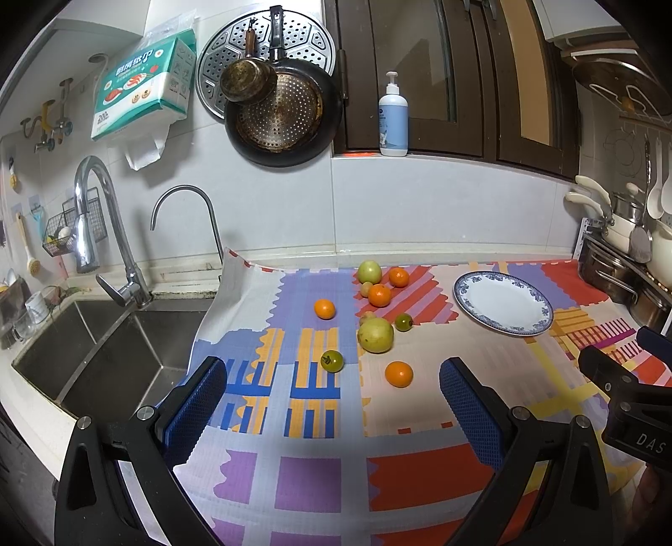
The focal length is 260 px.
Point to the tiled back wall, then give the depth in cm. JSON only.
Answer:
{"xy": [280, 203], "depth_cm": 50.4}

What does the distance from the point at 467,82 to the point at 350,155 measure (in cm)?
35.4

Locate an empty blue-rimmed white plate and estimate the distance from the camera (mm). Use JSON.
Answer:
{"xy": [542, 326], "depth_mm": 335}

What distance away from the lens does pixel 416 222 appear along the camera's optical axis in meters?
0.520

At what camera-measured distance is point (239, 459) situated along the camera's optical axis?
0.212 metres

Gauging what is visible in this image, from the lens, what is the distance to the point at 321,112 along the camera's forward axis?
1.232 ft

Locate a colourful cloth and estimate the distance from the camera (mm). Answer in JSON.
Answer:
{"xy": [319, 475], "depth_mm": 200}

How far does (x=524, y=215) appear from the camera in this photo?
1.612ft

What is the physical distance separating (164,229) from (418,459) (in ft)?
2.213

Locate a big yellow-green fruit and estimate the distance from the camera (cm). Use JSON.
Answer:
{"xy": [375, 335], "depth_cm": 32.9}

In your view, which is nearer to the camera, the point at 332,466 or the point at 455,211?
the point at 332,466

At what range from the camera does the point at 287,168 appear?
466 millimetres

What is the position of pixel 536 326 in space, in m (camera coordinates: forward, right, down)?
(0.341, 0.350, 0.070)

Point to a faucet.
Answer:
(85, 245)

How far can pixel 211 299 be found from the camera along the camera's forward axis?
20.64 inches

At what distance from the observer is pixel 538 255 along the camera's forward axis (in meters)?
0.524

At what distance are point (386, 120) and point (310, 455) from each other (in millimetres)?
548

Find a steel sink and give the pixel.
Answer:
(101, 353)

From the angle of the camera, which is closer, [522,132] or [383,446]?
[383,446]

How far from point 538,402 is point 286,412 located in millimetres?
321

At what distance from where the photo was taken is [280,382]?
310 mm

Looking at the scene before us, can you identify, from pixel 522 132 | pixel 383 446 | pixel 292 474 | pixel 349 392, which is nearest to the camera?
pixel 292 474

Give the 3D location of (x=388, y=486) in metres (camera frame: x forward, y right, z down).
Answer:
(0.184, 0.052, 0.189)
